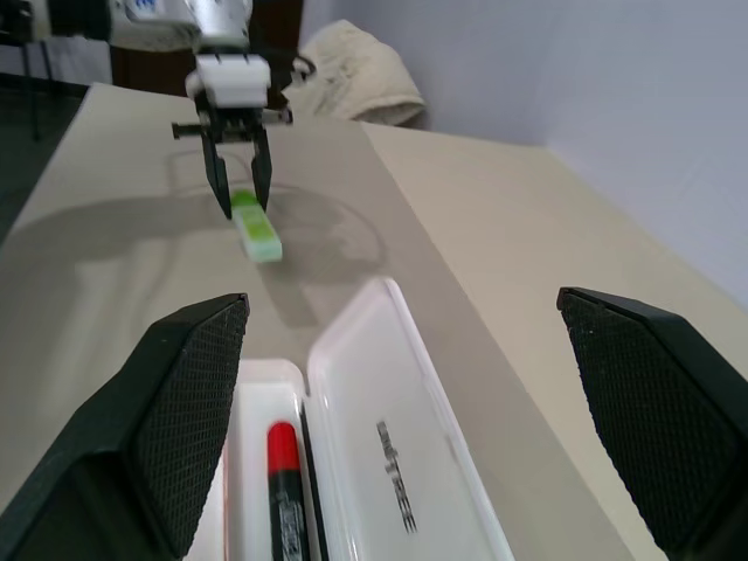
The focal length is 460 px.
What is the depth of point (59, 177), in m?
0.435
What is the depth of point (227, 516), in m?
0.233
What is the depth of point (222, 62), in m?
0.308
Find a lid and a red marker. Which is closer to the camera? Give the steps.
Lid: pixel (403, 496), depth: about 21.0 cm
Red marker: pixel (284, 468), depth: about 24.5 cm
Depths: 21.0 < 24.5
Closer: lid
